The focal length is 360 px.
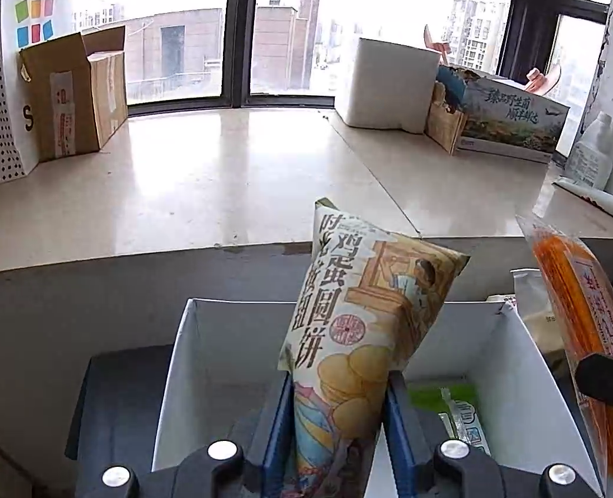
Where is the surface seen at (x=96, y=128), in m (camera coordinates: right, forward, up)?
(-0.355, 0.514, 0.211)

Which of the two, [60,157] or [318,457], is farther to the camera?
[60,157]

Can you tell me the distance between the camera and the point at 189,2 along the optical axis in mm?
633

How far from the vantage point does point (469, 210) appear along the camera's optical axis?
43.2 cm

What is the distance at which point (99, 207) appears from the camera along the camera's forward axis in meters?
0.379

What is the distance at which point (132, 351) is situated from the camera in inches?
14.64

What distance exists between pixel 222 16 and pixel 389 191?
0.580m

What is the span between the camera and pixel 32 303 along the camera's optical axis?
304 mm

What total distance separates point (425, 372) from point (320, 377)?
279 mm

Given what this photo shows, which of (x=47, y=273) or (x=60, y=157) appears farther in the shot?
(x=60, y=157)

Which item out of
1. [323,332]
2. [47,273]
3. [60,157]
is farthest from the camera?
[60,157]

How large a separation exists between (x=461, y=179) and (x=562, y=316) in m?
0.429

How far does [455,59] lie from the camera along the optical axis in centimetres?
81.4

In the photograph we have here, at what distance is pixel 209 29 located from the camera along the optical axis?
0.682 meters

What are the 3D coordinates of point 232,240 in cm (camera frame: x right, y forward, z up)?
(-6.9, 33.4, 0.8)

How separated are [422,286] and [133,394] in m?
0.334

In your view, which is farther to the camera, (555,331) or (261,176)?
(261,176)

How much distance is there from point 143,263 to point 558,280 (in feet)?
1.059

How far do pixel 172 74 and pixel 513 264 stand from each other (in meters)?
0.784

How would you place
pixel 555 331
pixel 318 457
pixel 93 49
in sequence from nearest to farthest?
pixel 318 457, pixel 555 331, pixel 93 49

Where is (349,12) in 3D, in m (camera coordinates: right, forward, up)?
(0.087, 0.715, 0.562)

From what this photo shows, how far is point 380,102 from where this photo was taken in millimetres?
647

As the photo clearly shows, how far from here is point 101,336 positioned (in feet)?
1.144
